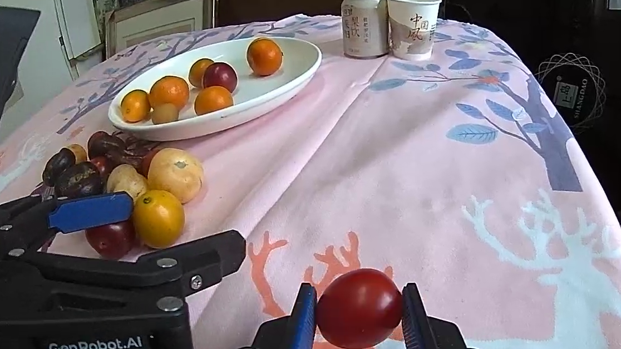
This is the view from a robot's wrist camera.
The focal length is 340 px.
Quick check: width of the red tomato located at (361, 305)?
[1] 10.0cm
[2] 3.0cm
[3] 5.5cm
2
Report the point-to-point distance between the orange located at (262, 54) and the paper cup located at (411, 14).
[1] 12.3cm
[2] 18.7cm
2
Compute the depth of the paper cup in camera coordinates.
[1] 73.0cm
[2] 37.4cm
2
